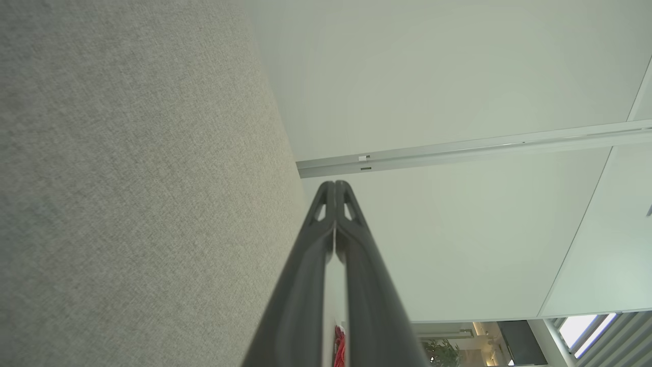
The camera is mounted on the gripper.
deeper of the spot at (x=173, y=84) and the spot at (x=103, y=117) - The spot at (x=173, y=84)
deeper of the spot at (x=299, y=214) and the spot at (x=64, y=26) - The spot at (x=299, y=214)
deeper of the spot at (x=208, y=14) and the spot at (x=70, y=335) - The spot at (x=208, y=14)
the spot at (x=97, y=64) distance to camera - 0.135 meters
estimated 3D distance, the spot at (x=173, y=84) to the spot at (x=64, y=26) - 0.073 meters
